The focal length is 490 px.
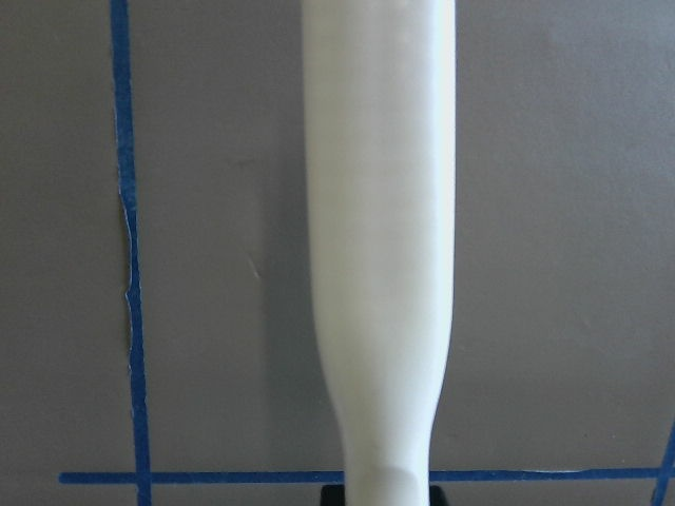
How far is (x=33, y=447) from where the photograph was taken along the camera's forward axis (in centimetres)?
34.0

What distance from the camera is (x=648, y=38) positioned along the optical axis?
0.980 feet

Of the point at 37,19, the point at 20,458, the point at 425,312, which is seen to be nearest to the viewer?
the point at 425,312

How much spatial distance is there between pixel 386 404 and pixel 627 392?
0.34 metres

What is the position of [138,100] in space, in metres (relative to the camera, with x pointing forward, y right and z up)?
(0.285, -0.117, 0.088)

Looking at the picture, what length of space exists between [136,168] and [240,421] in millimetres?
187

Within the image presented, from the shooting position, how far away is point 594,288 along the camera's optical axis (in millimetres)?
342

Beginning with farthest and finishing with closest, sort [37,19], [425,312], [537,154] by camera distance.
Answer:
[537,154]
[37,19]
[425,312]

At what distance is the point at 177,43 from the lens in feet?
0.91

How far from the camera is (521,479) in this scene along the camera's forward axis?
38.0cm

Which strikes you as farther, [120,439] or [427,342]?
[120,439]

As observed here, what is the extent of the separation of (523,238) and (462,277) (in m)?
0.05

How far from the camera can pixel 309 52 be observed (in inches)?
4.65

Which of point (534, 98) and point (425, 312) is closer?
point (425, 312)

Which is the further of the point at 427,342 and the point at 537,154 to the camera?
the point at 537,154

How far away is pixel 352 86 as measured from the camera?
0.11 metres

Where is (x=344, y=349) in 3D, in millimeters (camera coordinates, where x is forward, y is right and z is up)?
(113, 1, -23)

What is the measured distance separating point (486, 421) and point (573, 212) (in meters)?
0.16

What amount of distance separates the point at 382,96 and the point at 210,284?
0.776 feet

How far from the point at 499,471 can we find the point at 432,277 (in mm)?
326

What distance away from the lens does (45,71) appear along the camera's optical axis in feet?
0.91

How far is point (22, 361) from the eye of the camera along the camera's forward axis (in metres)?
0.32

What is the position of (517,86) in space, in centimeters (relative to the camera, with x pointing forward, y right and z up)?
(30.0, 11.0, 10.1)
